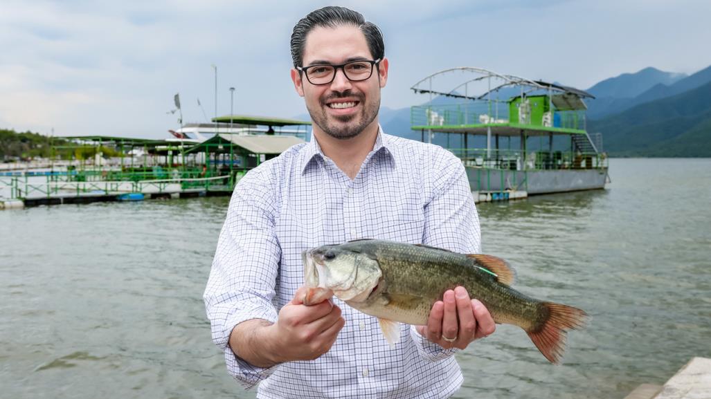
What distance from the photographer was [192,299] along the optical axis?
12.0 m

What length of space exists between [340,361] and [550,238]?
18169mm

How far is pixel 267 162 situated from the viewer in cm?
263

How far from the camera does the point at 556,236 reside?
1978 centimetres

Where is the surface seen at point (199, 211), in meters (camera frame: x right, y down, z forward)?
(-7.65, 0.58, 28.19)

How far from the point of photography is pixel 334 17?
2.42 metres

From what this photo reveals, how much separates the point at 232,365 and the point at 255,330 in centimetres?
24

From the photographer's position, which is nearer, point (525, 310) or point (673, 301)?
point (525, 310)

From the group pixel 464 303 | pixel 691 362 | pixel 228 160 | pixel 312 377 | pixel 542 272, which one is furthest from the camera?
pixel 228 160

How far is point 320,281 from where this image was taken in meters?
1.86

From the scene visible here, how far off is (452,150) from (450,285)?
115 ft

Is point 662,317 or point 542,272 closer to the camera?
point 662,317

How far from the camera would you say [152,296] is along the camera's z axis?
40.1 feet

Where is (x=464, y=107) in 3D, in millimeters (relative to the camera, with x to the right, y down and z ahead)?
(7413, -6280, 39344)

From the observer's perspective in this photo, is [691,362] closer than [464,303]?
No

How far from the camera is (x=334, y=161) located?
2.60 metres

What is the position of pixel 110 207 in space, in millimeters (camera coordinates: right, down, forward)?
(-12792, 397, 30109)

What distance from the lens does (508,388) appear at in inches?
298

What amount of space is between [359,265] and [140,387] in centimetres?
695

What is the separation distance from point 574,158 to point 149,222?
3254 cm

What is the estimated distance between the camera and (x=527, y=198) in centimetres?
3434

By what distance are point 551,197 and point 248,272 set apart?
35.8 meters

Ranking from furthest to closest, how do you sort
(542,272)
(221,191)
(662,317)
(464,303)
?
(221,191)
(542,272)
(662,317)
(464,303)
